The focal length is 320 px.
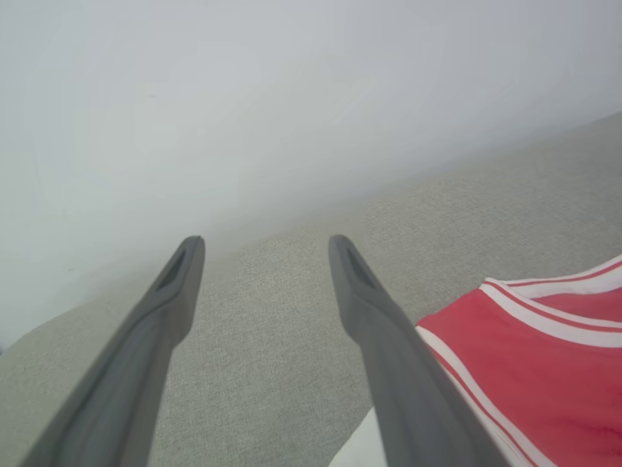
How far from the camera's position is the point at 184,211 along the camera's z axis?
0.516 meters

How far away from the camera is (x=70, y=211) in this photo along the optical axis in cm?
45.3

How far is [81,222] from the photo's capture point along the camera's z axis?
0.469 meters

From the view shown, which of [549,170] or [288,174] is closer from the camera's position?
[549,170]

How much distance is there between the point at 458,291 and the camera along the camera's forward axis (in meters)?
0.286

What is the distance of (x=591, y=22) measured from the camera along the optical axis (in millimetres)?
539

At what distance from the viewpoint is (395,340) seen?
0.228 feet

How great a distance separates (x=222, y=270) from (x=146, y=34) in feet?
0.994

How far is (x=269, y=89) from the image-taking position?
441mm

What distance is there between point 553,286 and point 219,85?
431mm

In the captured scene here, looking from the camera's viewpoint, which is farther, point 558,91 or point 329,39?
point 558,91

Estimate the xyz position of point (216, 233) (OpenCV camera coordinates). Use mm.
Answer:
(-172, -1, 564)

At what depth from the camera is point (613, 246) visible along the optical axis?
29.7 centimetres

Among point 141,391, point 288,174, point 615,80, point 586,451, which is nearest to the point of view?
point 141,391

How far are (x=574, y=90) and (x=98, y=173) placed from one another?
33.73 inches

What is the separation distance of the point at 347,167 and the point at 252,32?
262mm

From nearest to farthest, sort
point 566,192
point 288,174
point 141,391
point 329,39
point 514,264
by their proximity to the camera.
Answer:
point 141,391
point 514,264
point 566,192
point 329,39
point 288,174

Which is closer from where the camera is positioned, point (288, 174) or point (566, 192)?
point (566, 192)

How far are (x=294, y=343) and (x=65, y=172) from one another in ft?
1.356

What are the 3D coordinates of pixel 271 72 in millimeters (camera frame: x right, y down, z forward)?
(-55, -225, 428)

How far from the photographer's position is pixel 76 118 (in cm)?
38.0

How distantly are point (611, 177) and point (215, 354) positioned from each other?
1.535 ft

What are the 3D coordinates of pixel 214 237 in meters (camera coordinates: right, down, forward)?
(-0.177, 0.007, 0.567)
